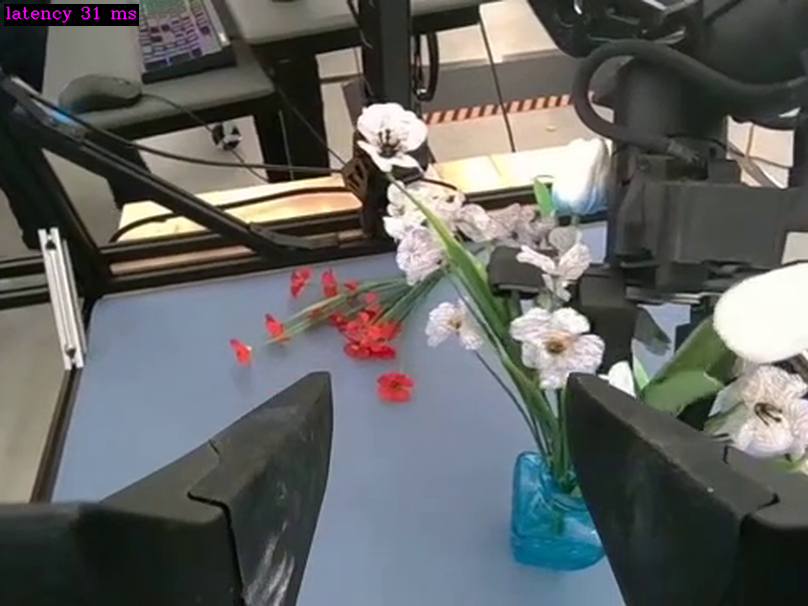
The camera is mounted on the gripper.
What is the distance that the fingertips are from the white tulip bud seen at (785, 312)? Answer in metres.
0.158 metres
